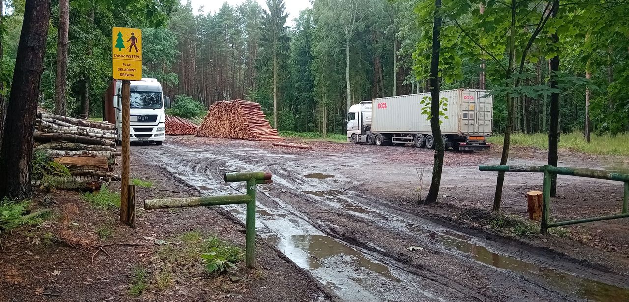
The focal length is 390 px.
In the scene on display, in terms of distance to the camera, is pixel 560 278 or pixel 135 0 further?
pixel 135 0

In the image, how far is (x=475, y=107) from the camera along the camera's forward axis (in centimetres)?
2312

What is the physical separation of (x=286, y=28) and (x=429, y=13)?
119 ft

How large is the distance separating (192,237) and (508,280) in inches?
153

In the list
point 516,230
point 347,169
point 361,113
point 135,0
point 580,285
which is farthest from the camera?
point 361,113

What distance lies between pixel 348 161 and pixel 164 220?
11.5 metres

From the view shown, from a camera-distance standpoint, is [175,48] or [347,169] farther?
[175,48]

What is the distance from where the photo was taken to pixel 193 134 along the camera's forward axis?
37344mm

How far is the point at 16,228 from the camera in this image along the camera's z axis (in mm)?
4082

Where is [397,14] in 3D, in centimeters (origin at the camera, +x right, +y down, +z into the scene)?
(797, -1310, 3756)

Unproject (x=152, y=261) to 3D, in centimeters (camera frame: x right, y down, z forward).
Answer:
(-176, 120, 422)

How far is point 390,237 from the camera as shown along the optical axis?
5926 mm

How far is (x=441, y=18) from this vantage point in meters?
7.25

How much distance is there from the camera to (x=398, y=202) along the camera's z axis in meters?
8.27

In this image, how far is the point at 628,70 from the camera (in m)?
7.82

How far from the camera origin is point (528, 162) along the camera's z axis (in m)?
17.5

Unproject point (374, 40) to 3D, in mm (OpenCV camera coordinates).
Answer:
(6498, -12088, 42469)

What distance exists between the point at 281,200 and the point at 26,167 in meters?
4.67

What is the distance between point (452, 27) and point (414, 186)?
182 inches

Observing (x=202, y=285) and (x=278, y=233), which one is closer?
(x=202, y=285)

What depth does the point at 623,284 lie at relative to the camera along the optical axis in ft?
13.9

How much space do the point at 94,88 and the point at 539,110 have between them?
4193cm

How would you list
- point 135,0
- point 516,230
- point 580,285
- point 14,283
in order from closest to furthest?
point 14,283, point 580,285, point 516,230, point 135,0
